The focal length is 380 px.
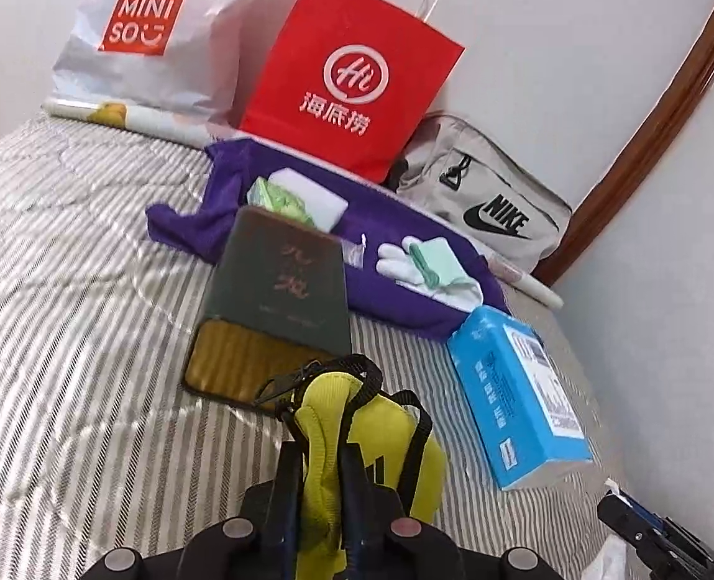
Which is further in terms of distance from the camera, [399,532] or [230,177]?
[230,177]

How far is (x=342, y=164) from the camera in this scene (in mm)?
537

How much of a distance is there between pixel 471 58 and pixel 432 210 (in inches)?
11.76

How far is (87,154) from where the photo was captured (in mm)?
312

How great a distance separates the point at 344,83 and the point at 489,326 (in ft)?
1.197

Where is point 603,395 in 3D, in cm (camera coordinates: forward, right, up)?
(63.3, 50.4, -18.5)

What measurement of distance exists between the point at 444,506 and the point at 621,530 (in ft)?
0.425

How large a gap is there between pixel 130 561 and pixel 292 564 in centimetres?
3.3

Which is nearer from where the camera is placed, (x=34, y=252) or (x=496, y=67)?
(x=34, y=252)

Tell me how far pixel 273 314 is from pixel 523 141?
27.18 inches

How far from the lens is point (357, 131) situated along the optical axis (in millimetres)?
511

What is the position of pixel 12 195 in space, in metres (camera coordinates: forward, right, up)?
(0.221, -0.287, 0.100)

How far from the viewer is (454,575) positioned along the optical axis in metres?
0.052

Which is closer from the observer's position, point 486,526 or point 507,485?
point 486,526

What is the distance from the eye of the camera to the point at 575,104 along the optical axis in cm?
61.4

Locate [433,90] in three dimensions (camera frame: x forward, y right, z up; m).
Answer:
(0.484, 0.112, 0.287)

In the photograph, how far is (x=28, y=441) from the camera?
4.74 inches

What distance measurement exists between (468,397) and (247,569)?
29.2cm

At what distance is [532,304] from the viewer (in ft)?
2.107

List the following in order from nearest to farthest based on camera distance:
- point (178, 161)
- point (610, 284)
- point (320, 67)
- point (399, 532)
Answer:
point (399, 532) → point (178, 161) → point (320, 67) → point (610, 284)

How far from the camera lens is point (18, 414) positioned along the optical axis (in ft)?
0.411

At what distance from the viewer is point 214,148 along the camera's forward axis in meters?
0.391

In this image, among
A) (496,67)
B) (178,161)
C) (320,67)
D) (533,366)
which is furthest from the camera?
(496,67)
